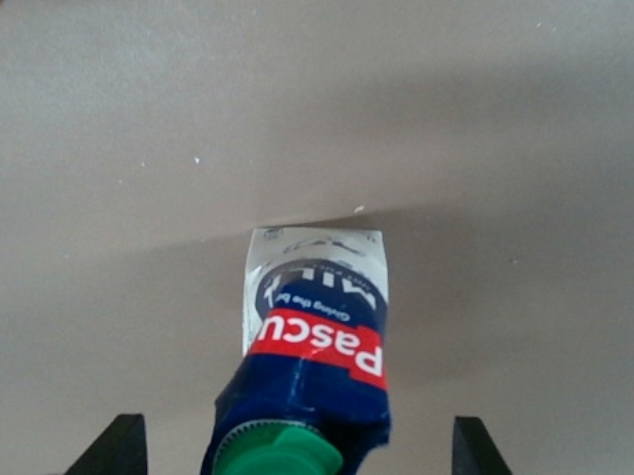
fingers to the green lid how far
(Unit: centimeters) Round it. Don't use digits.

Three centimetres.

